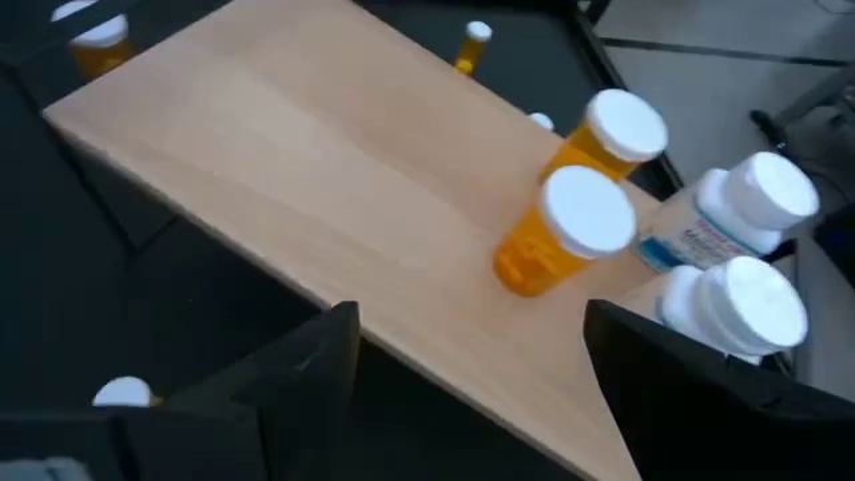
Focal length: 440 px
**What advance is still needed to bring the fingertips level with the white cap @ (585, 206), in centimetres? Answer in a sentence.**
Projected onto the approach axis, the distance from the fingertips to the white cap @ (585, 206) comes to 9.0cm.

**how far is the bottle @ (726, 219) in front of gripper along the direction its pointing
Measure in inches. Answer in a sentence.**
The gripper's remaining advance to be level with the bottle @ (726, 219) is 4.8in.

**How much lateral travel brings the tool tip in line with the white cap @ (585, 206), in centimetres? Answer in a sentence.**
To line the gripper up with the white cap @ (585, 206), it needs to move 5.9cm to the right.

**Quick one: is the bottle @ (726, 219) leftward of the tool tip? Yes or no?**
No.

